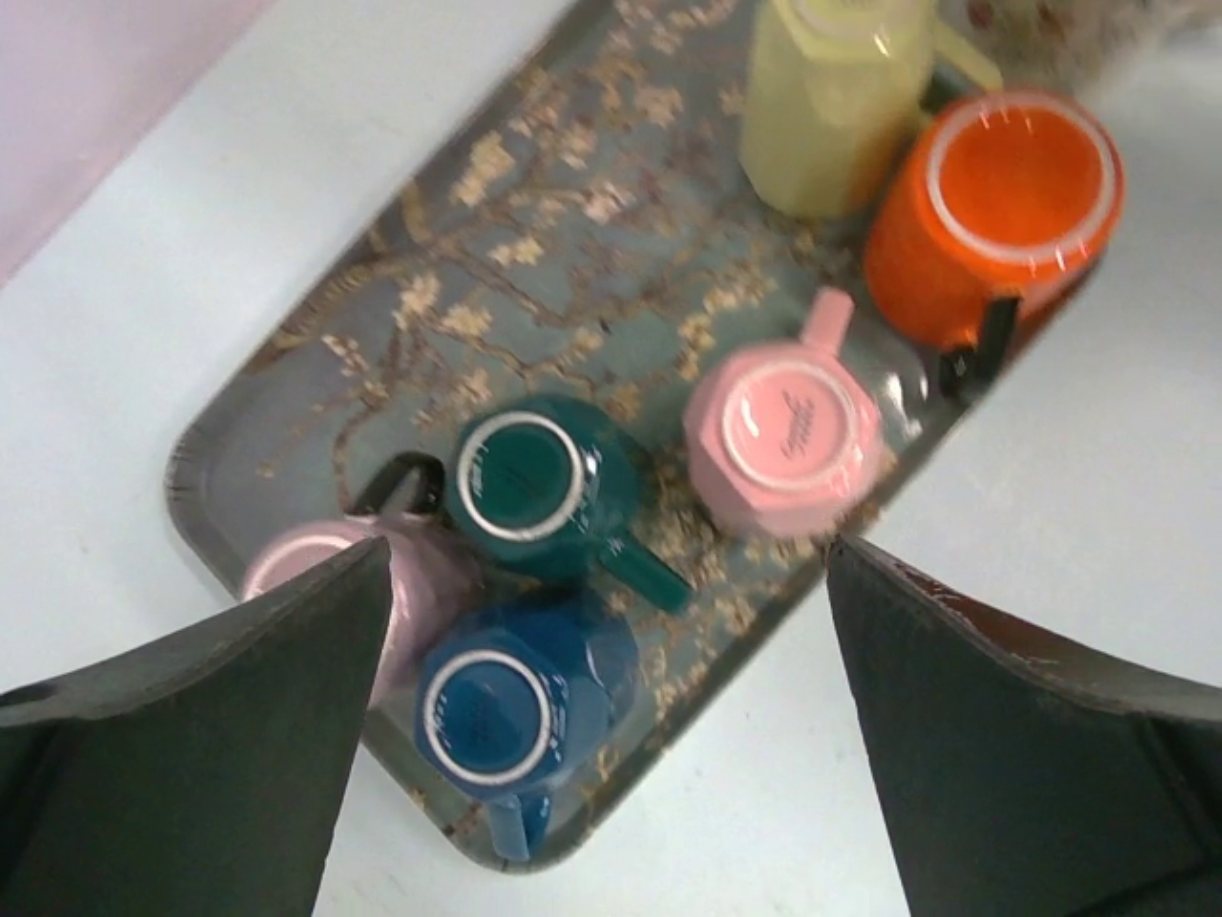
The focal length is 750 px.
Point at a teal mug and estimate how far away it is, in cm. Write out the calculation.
Pixel: (548, 486)
Opposite edges: (558, 583), (600, 410)
Apparent span = sqrt((600 - 558)^2 + (583 - 410)^2) = 178 px
Physical span ≈ 7.1 cm
Depth = focal length * physical span / apparent span = 750 * 7.1 / 178 = 29.9 cm
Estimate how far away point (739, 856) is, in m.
0.356
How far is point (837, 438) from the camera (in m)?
0.263
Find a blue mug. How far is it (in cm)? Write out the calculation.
Pixel: (524, 692)
Opposite edges: (435, 650), (592, 755)
Apparent span = sqrt((592 - 435)^2 + (755 - 650)^2) = 189 px
Physical span ≈ 7.2 cm
Depth = focal length * physical span / apparent span = 750 * 7.2 / 189 = 28.6 cm
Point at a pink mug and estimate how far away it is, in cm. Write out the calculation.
Pixel: (783, 428)
Opposite edges: (761, 345), (805, 533)
Apparent span = sqrt((805 - 761)^2 + (533 - 345)^2) = 193 px
Physical span ≈ 7.3 cm
Depth = focal length * physical span / apparent span = 750 * 7.3 / 193 = 28.4 cm
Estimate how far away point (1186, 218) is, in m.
0.363
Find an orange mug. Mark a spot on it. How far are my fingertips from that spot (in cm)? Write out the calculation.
Where the fingertips would meet: at (608, 552), depth ≈ 14.9 cm
Orange mug: at (1003, 201), depth ≈ 29.3 cm
Forward = object depth - fingertip depth = 29.3 - 14.9 = 14.4 cm
Right of the fingertips ≈ 15.5 cm
Down from the fingertips ≈ -12.2 cm
Total distance = sqrt(forward^2 + right^2 + down^2) = sqrt(14.4^2 + 15.5^2 + (-12.2)^2) = 24.4 cm
